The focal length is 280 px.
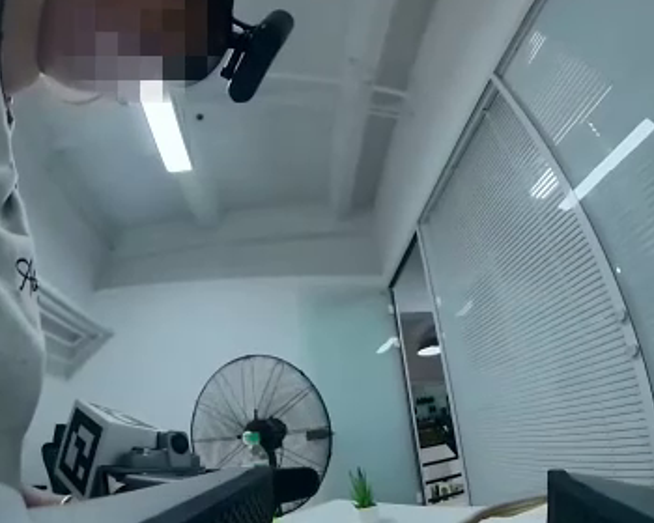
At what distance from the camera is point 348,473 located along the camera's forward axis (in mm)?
1794

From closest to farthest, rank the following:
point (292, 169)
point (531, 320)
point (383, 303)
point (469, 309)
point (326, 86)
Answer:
point (531, 320), point (469, 309), point (326, 86), point (383, 303), point (292, 169)

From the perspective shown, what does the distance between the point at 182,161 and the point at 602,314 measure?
2436 millimetres

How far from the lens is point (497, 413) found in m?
0.928

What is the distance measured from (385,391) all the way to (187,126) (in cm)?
279.8

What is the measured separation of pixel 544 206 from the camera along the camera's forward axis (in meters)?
0.804

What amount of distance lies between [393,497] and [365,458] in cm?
41.0

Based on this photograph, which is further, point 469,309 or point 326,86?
point 326,86

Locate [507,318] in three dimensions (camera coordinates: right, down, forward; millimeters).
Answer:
(715, 203, 965)

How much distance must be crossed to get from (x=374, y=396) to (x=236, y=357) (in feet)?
3.959

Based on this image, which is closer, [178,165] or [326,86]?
[178,165]

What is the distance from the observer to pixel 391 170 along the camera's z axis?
8.665 ft

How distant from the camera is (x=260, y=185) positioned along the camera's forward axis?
10.066 ft

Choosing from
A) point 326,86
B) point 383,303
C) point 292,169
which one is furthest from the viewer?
point 292,169

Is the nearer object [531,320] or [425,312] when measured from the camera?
[531,320]

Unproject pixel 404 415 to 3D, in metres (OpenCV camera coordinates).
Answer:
(0.608, 1.271, 2.048)

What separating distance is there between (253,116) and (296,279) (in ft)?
4.801

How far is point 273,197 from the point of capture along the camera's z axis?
10.539 feet

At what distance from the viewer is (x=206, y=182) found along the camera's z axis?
2801 mm

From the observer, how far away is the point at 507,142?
1038 millimetres

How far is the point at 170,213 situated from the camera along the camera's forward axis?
10.309 ft

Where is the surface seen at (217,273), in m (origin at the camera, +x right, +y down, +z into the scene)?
(-1.054, 0.090, 2.802)

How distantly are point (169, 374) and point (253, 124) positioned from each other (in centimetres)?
219.1
